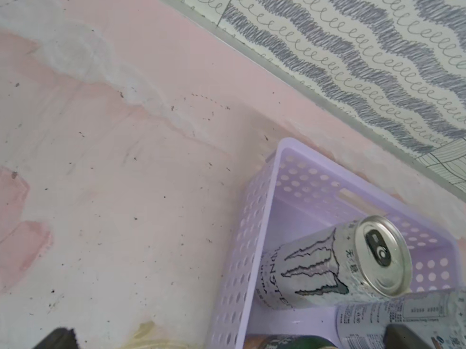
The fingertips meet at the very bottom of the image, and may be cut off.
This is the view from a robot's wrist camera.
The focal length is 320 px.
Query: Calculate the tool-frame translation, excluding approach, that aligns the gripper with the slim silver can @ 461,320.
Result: Right by 17.8 centimeters; down by 12.2 centimeters.
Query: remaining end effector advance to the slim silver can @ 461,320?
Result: 10.5 centimeters.
